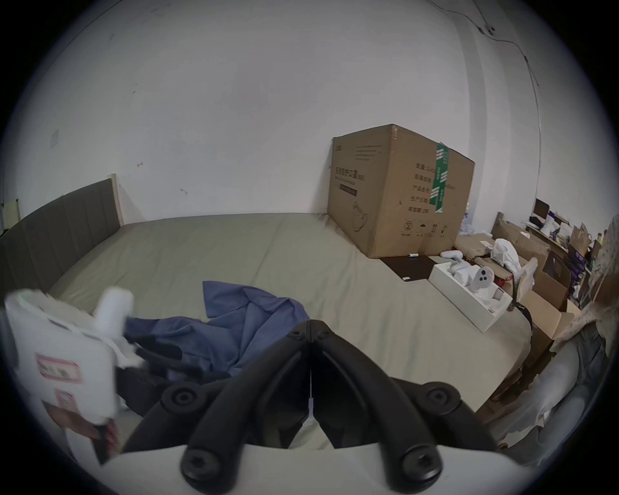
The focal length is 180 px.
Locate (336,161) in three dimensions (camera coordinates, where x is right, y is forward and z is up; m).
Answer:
(0.163, 1.009, 0.515)

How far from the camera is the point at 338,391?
0.215ft

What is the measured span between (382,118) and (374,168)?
0.714m

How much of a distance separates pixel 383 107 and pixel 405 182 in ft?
2.666

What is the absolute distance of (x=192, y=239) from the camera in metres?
0.723

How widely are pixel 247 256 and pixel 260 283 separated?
0.170 m

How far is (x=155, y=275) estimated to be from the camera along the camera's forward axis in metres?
0.466

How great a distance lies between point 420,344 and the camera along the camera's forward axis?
328 millimetres

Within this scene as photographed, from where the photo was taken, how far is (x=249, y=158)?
98.7 cm

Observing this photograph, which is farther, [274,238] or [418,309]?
[274,238]

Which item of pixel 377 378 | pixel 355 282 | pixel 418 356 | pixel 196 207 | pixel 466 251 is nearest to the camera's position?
pixel 377 378

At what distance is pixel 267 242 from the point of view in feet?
2.432

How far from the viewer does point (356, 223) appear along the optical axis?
815 mm

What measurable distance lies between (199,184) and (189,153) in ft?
0.711

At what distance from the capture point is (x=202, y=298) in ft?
1.369

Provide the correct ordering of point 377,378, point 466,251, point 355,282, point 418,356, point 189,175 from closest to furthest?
point 377,378, point 418,356, point 355,282, point 466,251, point 189,175

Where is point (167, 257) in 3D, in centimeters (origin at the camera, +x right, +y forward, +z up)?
(-54.9, 56.9, -3.7)

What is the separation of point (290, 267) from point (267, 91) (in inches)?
40.94

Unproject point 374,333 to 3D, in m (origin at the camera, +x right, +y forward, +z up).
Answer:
(0.147, 0.366, -0.193)

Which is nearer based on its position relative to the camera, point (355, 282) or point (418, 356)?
point (418, 356)

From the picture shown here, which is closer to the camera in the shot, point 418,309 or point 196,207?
point 418,309

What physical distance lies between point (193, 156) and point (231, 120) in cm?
32.2

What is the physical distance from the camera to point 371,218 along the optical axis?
2.217ft
